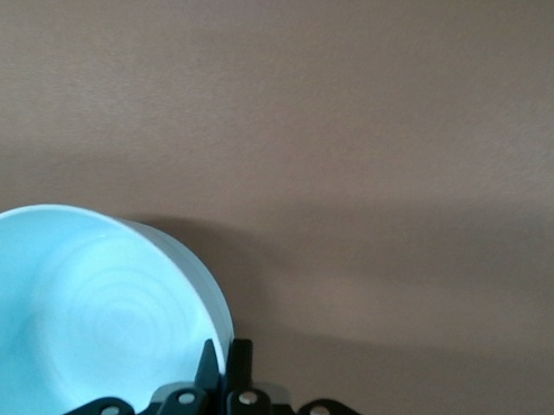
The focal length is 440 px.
The spot at pixel (29, 262) lies at roughly 0.16 m from the camera.
The distance separating the spot at pixel (452, 203) and the blue bowl seen at (54, 330) is roughly 0.17 m.
Going straight from the spot at pixel (319, 241) to the spot at pixel (193, 138) covers 0.07 m.
Between the spot at pixel (29, 262) and the spot at pixel (37, 159), the distance is 0.05 m.
